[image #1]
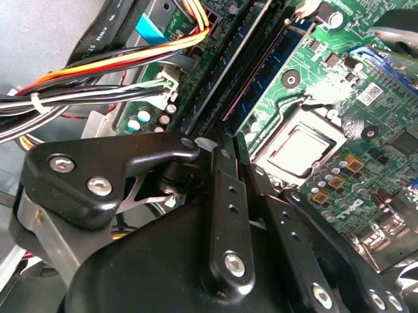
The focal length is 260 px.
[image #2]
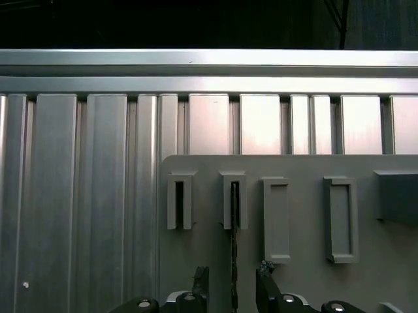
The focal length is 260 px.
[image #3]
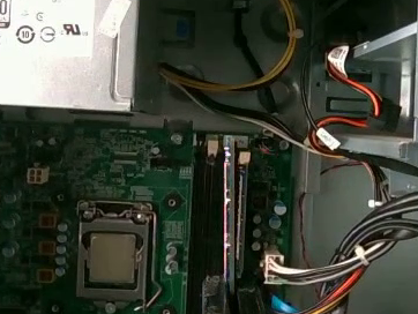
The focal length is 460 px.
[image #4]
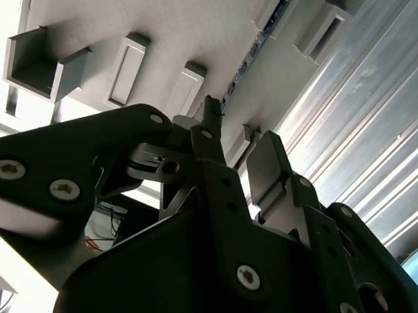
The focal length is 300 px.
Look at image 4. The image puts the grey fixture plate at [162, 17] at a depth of 21.5 cm.
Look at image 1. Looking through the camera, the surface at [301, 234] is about 8.9 cm away.
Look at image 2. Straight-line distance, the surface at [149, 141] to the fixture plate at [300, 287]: 15.5 cm.
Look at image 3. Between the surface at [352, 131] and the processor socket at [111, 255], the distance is 17.3 cm.
